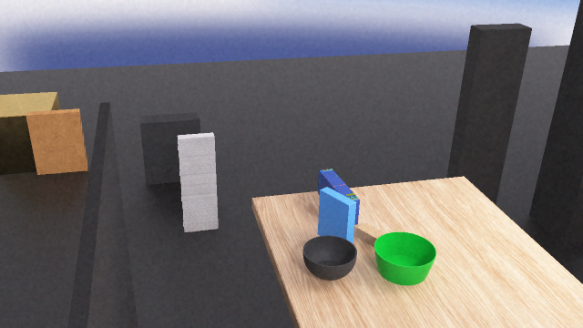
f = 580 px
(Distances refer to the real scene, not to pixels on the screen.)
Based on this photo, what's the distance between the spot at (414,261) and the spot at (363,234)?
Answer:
Roughly 12.1 cm.
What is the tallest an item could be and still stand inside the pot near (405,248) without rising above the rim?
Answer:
Roughly 4.8 cm.
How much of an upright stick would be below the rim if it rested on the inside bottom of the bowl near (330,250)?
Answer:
Roughly 4.5 cm.
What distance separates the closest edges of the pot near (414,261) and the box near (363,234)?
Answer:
Roughly 2.5 cm.
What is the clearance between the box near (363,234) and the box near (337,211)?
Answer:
Roughly 3.5 cm.
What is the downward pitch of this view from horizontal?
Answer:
Roughly 26 degrees.
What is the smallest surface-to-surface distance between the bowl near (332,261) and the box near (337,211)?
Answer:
Roughly 2.6 cm.
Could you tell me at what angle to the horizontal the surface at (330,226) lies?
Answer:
Roughly 90 degrees.
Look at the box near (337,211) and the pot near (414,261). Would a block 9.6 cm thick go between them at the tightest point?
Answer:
No.
